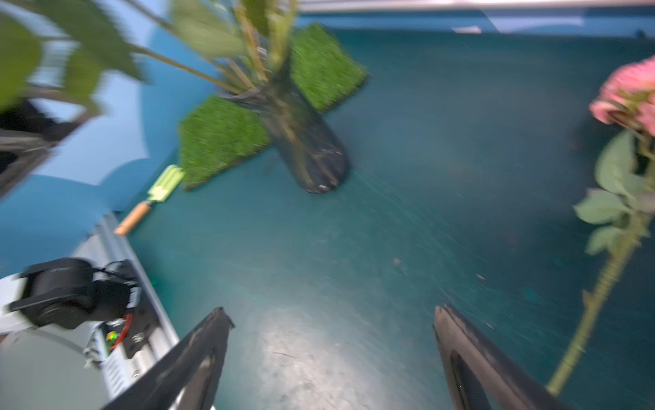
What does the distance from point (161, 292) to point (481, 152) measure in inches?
24.19

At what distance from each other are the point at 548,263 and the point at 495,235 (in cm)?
5.4

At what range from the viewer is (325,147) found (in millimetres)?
352

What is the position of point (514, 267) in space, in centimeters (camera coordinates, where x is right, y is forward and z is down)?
(21.9, 26.6, 7.6)

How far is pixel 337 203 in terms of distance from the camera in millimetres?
391

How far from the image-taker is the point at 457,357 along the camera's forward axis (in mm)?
82

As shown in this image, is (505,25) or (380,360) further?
(505,25)

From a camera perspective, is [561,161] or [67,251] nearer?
[561,161]

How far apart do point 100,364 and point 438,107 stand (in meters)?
0.753

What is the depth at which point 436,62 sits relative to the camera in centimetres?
45.1

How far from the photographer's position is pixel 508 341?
0.240 meters

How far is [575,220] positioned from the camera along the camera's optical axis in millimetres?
264

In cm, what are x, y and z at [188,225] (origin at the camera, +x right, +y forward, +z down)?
(-30.8, 50.9, 5.9)

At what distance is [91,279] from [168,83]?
51.6cm

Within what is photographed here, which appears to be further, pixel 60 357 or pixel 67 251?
pixel 67 251

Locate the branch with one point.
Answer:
(630,96)

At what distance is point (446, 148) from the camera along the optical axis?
0.363 meters

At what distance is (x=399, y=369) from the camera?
263mm
